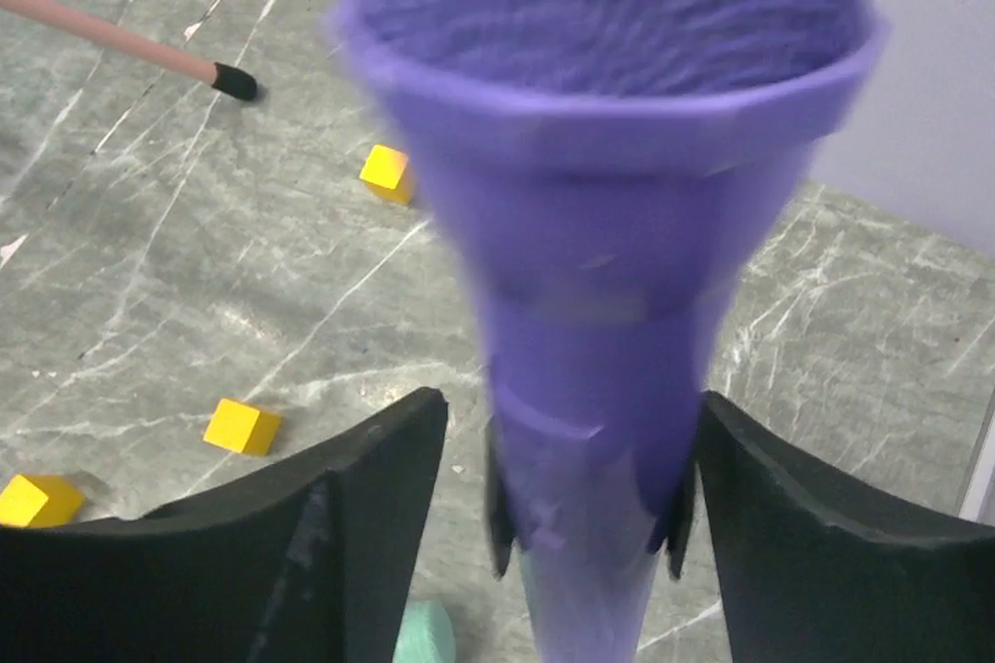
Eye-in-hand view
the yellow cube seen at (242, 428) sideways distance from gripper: left by 188 mm
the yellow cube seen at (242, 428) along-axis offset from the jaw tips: 90 mm
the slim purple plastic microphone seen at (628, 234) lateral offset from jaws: right by 10 mm
